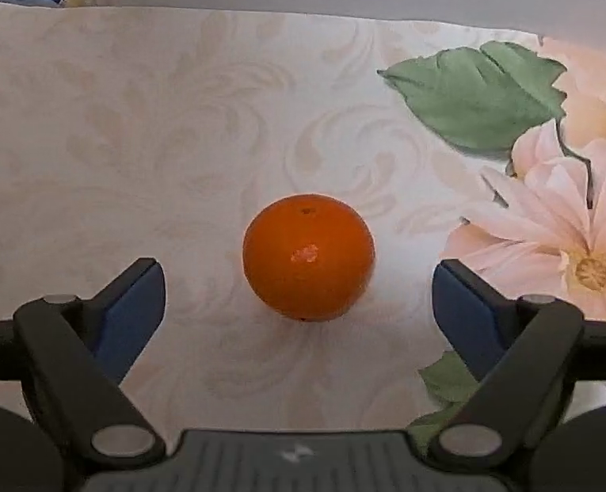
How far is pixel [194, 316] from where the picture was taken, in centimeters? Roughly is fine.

18 centimeters.

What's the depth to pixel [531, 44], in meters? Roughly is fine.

0.21 meters.

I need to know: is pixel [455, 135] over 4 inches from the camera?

Yep.

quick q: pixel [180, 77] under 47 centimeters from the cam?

Yep.

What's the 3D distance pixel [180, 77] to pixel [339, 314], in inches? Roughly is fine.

5 inches.

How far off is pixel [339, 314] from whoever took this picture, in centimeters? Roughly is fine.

17 centimeters.

